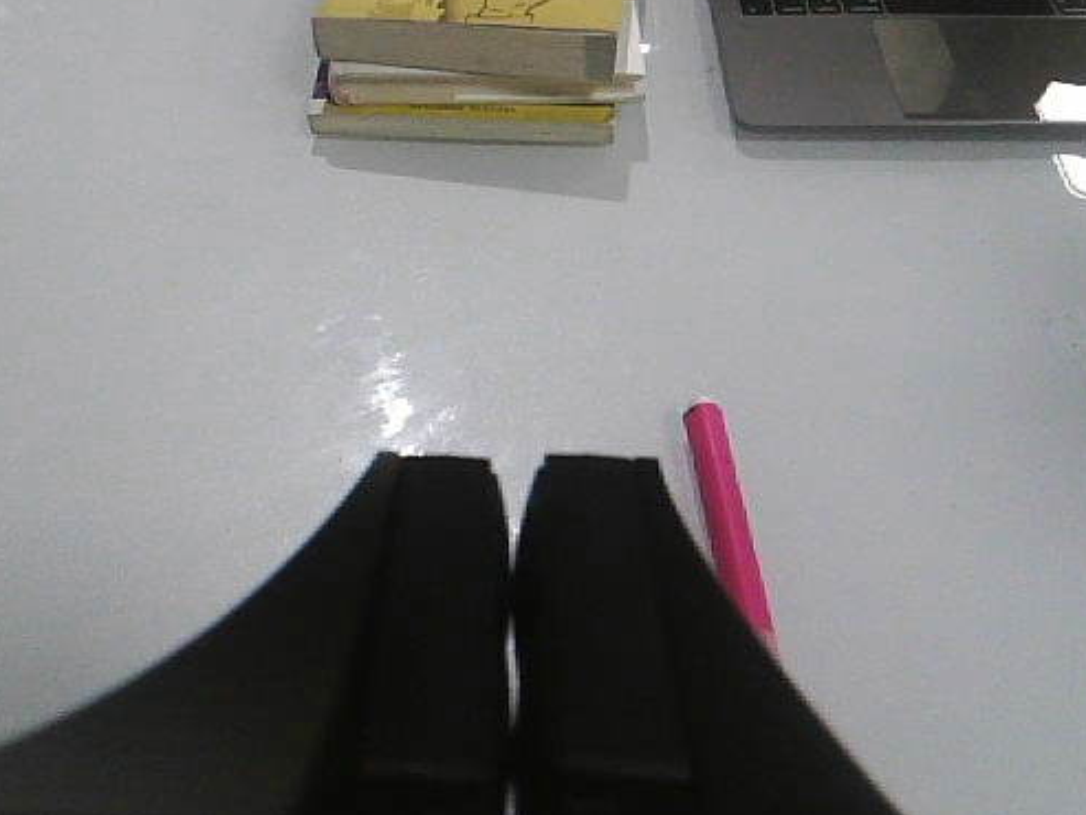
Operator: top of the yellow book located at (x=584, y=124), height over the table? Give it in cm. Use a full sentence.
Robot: The top of the yellow book located at (x=584, y=124) is 1.6 cm above the table.
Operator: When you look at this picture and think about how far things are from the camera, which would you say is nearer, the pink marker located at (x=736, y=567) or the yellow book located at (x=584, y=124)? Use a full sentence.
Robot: Between the pink marker located at (x=736, y=567) and the yellow book located at (x=584, y=124), the one closer to the camera is the pink marker.
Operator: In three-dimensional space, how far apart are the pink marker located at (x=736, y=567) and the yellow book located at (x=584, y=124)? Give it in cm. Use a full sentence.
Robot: The 3D distance between the pink marker located at (x=736, y=567) and the yellow book located at (x=584, y=124) comes to 23.9 cm.
